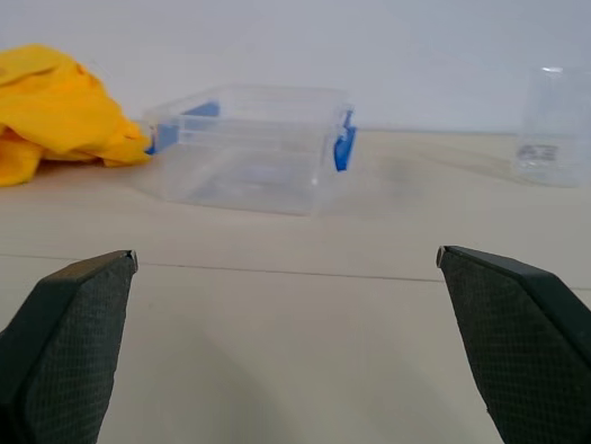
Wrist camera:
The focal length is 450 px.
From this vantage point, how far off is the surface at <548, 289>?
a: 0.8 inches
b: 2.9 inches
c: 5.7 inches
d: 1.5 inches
b: 2.9 inches
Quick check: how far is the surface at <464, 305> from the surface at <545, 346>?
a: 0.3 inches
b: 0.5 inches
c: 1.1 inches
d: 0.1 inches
c: 1.1 inches
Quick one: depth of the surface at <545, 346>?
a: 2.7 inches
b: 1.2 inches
a: 2.7 inches
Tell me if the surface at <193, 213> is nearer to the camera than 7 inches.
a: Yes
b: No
b: No
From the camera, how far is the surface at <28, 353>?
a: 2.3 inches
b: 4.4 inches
a: 2.3 inches
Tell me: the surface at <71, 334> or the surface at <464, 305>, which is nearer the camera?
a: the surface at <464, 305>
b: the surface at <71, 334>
b: the surface at <71, 334>
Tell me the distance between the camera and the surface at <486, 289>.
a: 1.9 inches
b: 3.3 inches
b: 3.3 inches
